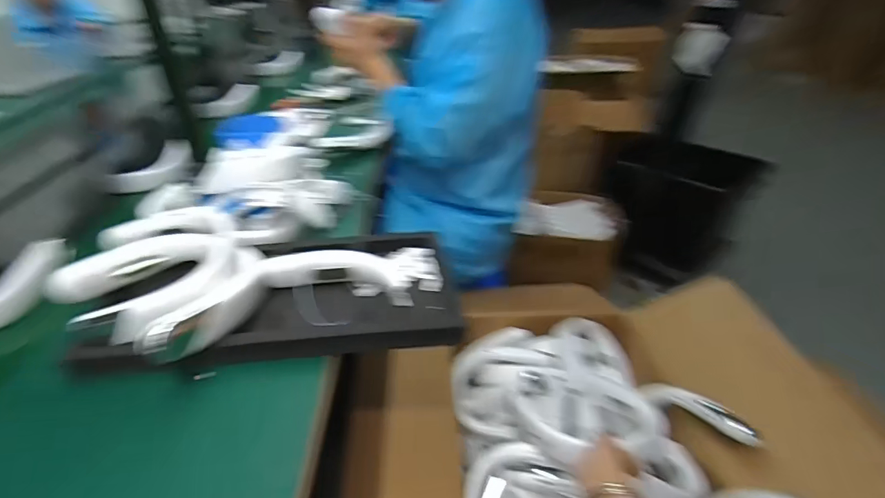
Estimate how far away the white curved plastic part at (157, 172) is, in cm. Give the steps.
Endpoints: (109, 191), (189, 143)
Physical size ≈ 20.6 cm
Size in pixels = √((189 − 109)² + (191 − 143)²) = 93 px
Focal length ≈ 450 px
Distance = focal length × physical size / size in pixels = 450 × 20.6 / 93 = 99.7 cm
